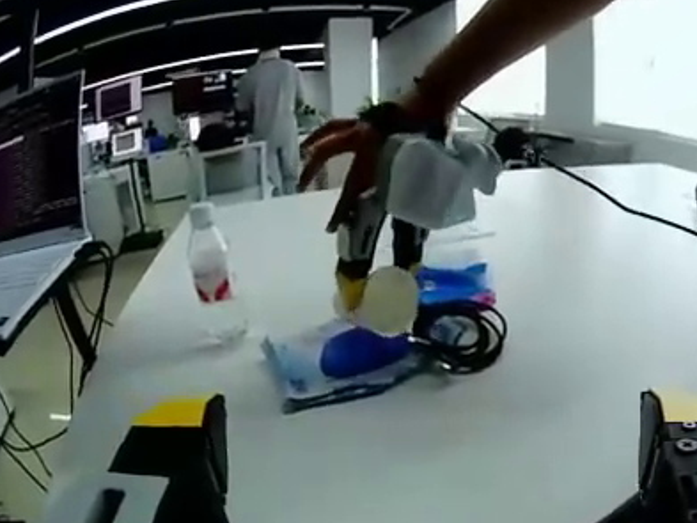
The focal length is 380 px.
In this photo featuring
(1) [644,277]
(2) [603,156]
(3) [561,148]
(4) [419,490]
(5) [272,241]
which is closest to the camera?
(4) [419,490]

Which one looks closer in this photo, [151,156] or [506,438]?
[506,438]

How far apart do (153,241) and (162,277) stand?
3.17m

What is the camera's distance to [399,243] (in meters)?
0.39

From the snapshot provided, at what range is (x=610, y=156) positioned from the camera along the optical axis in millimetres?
2125

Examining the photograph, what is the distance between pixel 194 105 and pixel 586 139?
3.34 meters

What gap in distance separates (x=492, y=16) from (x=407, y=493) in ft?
1.27

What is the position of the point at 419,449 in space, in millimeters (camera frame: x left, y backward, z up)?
(-54, -288, -161)

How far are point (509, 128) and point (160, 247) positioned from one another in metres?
3.31

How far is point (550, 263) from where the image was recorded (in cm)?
57.9

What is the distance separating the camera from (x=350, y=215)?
32.8 centimetres

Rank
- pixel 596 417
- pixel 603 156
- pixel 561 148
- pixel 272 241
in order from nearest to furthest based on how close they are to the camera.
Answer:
pixel 596 417, pixel 272 241, pixel 603 156, pixel 561 148

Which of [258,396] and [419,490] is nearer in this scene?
[419,490]

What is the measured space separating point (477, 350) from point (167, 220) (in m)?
4.34

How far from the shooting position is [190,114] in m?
3.09

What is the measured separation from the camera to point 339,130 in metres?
0.35

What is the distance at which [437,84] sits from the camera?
308mm

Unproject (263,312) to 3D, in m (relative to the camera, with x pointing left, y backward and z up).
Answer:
(0.125, -0.533, -0.074)

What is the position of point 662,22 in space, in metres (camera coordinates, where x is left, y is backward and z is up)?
(-2.033, -1.463, 1.639)

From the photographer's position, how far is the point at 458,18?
3912 mm

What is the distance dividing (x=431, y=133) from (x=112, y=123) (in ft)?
12.67

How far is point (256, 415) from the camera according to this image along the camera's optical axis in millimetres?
346

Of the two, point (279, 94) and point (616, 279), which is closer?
point (616, 279)
